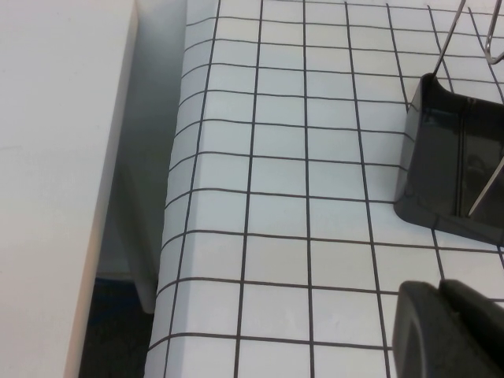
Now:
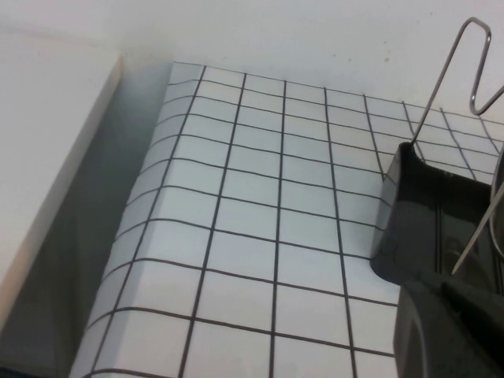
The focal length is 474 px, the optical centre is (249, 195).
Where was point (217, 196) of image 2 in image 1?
[249, 156]
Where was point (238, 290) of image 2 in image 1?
[277, 251]
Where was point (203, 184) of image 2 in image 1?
[235, 145]
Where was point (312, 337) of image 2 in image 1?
[343, 286]
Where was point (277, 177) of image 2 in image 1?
[303, 125]
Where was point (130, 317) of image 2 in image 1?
[191, 287]
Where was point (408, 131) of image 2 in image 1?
[434, 45]
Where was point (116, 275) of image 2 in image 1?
[173, 245]
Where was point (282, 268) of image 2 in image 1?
[313, 224]
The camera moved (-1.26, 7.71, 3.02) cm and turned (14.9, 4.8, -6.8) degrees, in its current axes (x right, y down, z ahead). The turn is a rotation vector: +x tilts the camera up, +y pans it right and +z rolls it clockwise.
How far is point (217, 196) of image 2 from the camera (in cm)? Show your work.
Same point in image 1: (249, 156)
Lens distortion: small
With the camera's turn undone = (249, 156) rotated by (-14.9, -4.8, 6.8) degrees = (206, 278)
Parallax in y = 278 - 196 = 82 px
Pixels from centre = 278 - 195 = 83 px
Depth = (focal length * move down - pixels from centre * move ahead) / parallax = (474 * 7.71 - 83 * 3.02) / 82 = (3654.54 - 250.66) / 82 = 3403.88 / 82 = 41.5 cm
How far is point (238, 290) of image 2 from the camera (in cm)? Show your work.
Same point in image 1: (277, 251)
Lens distortion: small
With the camera's turn undone = (277, 251) rotated by (-14.9, -4.8, 6.8) degrees = (223, 383)
Parallax in y = 383 - 290 = 93 px
Pixels from centre = 383 - 195 = 188 px
Depth = (focal length * move down - pixels from centre * move ahead) / parallax = (474 * 7.71 - 188 * 3.02) / 93 = (3654.54 - 567.76) / 93 = 3086.78 / 93 = 33.2 cm
